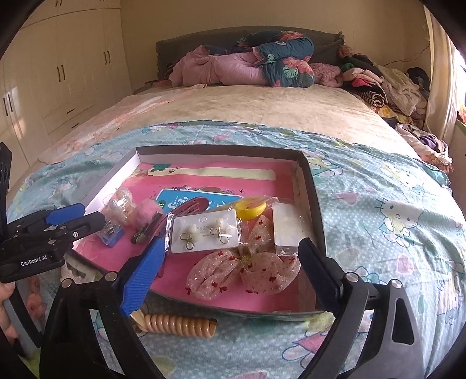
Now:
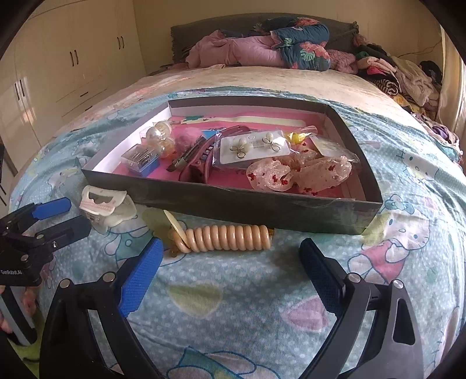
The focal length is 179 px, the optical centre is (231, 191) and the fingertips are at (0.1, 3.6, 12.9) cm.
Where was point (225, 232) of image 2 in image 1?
[174, 322]
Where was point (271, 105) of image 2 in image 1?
[239, 154]
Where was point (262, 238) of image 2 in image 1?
[203, 331]
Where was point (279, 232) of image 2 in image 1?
[222, 322]
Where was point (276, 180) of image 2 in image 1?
[216, 285]
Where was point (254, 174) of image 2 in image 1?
[190, 288]
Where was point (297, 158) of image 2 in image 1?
[247, 248]
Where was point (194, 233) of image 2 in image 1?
[150, 319]
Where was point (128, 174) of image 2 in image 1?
[97, 247]
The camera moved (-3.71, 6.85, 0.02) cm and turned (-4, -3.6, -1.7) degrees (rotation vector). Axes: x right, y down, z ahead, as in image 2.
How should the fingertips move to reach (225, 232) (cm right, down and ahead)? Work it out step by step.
In image 1: (174, 322)
Lens distortion: too large to triangulate
Depth ≈ 11.5 cm
Right of the camera = (x − centre x) × depth ÷ focal length = (225 − 231) × 11.5 ÷ 179 = -0.4 cm
Down from the camera = (y − centre y) × depth ÷ focal length = (232 − 191) × 11.5 ÷ 179 = 2.6 cm
Offset = (right, down, depth) − fingertips = (-0.4, 2.6, 11.5) − (0.1, 3.6, 12.9) = (-0.5, -1.0, -1.4) cm
Is that point where the fingertips would close? maybe
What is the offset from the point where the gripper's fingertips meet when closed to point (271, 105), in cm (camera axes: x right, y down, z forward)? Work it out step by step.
In image 1: (239, 154)
Lens distortion: too large to triangulate
Depth ≈ 27.2 cm
Right of the camera ≈ 6.8 cm
Down from the camera ≈ -14.5 cm
Offset = (right, down, depth) − fingertips = (6.8, -14.5, 27.2) − (0.1, 3.6, 12.9) = (6.7, -18.1, 14.3) cm
Is that point where the fingertips would close? no
